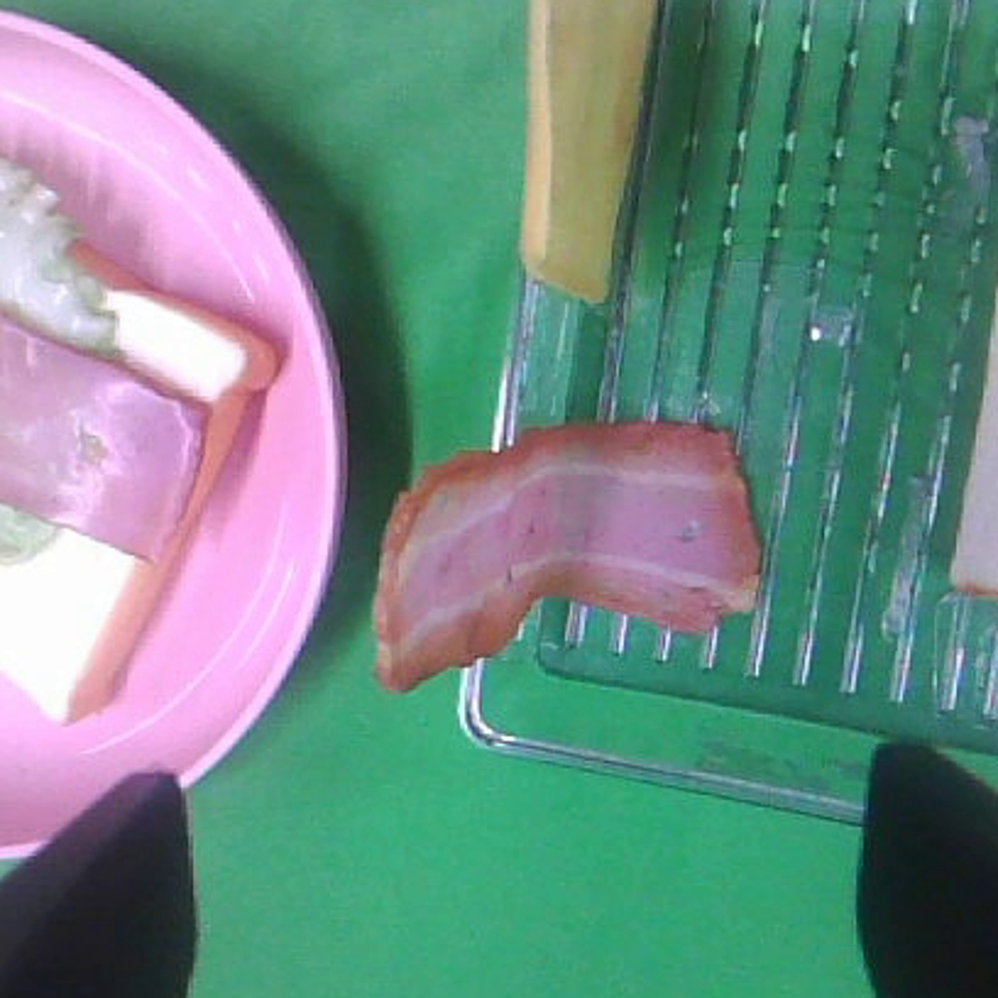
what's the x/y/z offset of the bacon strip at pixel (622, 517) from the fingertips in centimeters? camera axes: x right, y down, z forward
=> (2.7, -3.4, 16.8)
